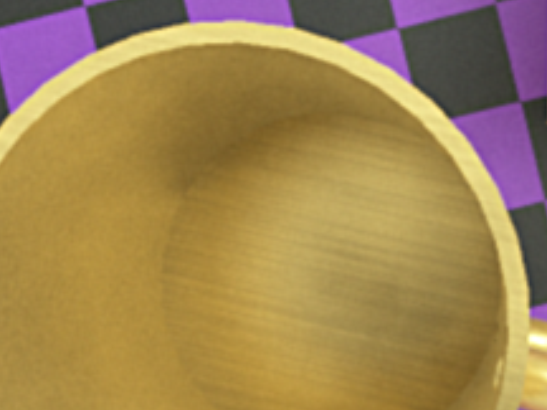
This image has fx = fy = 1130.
What distance separates pixel (51, 165) from the camera, in mm? Just the number.

192

what's the real distance the mug at (251, 327) to pixel (51, 165)
In mm, please. Just the number.

96

Is the mug at (251, 327) in excess of 120 millimetres from the lens? Reply YES or NO.

YES

Let me check the distance from pixel (391, 272) to pixel (370, 307). In mm, please. Just the number.

10

For this image, determine the depth of pixel (370, 307). In mm, please. Just the number.

270

distance camera pixel (327, 327)
In mm, please. Just the number.

272

